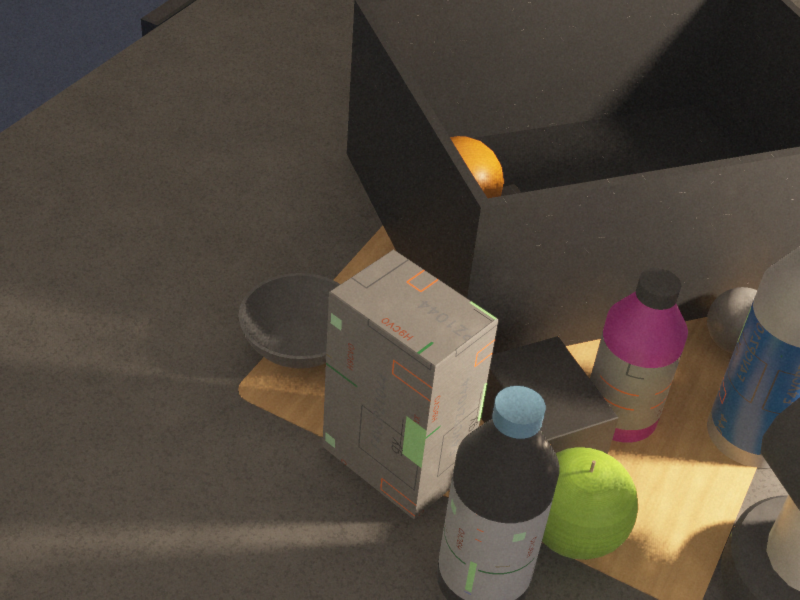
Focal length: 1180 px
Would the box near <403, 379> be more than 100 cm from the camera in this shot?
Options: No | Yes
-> No
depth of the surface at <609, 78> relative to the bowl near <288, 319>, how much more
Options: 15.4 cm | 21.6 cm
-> 21.6 cm
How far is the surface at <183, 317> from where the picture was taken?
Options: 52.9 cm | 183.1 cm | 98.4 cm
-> 98.4 cm
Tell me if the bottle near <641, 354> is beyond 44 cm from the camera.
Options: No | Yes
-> Yes
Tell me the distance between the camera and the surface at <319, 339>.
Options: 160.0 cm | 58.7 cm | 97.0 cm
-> 97.0 cm
